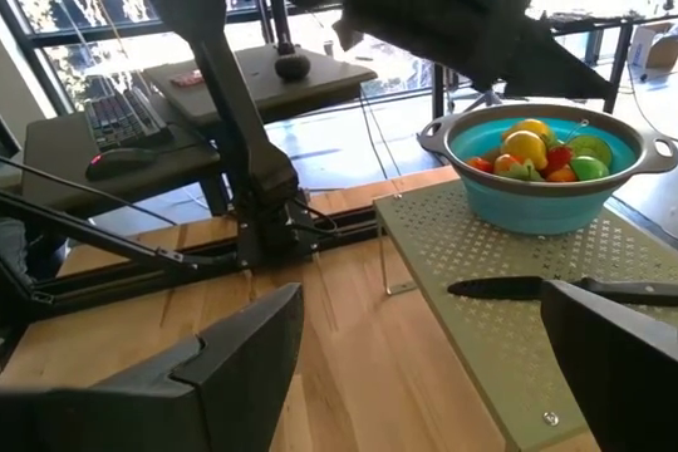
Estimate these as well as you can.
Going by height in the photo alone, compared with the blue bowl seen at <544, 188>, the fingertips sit lower.
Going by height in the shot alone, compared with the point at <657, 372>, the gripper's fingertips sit higher.
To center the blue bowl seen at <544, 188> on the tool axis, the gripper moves 4.5 inches to the right and 1.3 inches down.
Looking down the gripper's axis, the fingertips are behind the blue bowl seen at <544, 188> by 9.1 inches.
